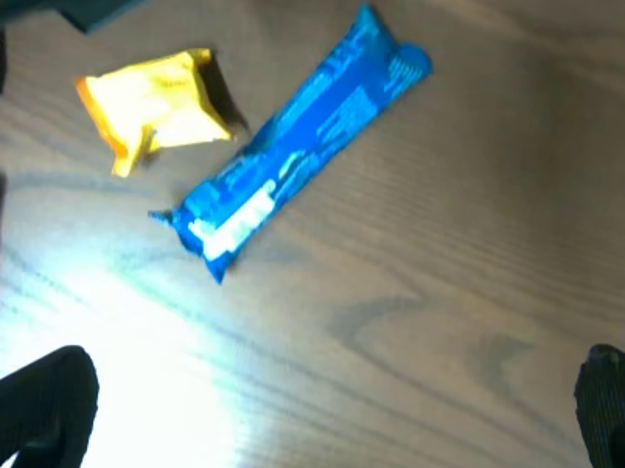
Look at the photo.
Which side would I find the small yellow packet seen at [153, 112] on relative to my fingers, left or right?
Answer:
left
distance left right from fingers to the blue packet seen at [373, 69]? Measure in cm.
Answer:
2.3 to the right
tcp to the small yellow packet seen at [153, 112] along the approach axis, how far
Measure in cm. Digits only.
Answer:
21.0
Along the tool's pointing axis, how far past the tip is the blue packet seen at [373, 69]? Measure in cm. Digits only.
Answer:
21.6
